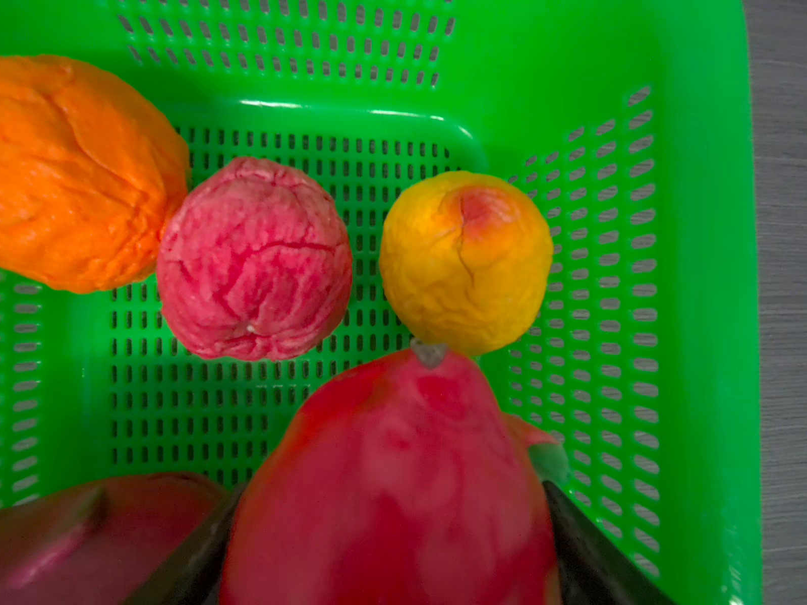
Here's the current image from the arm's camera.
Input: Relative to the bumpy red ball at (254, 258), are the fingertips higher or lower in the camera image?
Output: Lower
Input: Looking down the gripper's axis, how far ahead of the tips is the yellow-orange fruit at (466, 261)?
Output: 3.9 cm
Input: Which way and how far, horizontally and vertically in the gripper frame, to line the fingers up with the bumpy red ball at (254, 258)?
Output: 4.3 cm left and 5.5 cm up
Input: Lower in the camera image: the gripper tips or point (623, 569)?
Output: Point (623, 569)
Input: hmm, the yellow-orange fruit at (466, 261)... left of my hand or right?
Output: Right
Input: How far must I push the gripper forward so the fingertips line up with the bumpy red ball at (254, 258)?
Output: 3.0 cm
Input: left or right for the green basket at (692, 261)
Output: Right
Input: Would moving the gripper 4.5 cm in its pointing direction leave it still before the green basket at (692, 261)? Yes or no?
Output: No
